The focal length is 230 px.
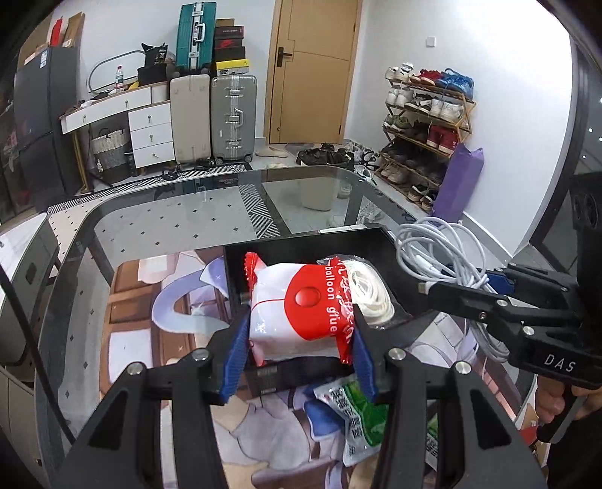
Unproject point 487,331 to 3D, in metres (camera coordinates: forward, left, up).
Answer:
(0.093, -0.107, -0.046)

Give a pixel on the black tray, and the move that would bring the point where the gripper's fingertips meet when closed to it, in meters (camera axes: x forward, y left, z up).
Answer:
[383,231], offset (0.118, -0.094, 0.055)

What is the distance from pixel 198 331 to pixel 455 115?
160.2cm

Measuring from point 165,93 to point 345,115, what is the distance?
6.267 feet

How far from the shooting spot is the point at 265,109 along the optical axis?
197.1 cm

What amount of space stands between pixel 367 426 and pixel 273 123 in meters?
2.454

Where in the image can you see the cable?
(436,248)

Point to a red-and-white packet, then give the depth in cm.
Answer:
(301, 308), 10.3 cm

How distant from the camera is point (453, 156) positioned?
3.577 ft

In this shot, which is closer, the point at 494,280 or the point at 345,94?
the point at 494,280

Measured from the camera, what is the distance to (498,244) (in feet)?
3.676

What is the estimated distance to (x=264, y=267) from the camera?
0.431 feet

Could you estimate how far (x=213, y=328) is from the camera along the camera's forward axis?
21.5 cm

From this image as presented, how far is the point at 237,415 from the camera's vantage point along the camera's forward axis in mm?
152

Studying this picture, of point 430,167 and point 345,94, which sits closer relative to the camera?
point 430,167

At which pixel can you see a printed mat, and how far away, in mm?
[150, 301], 225 mm

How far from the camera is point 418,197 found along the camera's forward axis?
1.477 meters

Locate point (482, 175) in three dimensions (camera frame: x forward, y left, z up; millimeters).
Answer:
(1132, -1218, 502)

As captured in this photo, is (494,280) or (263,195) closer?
(494,280)

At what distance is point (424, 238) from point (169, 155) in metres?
1.901

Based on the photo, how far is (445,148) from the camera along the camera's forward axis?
114.7 cm
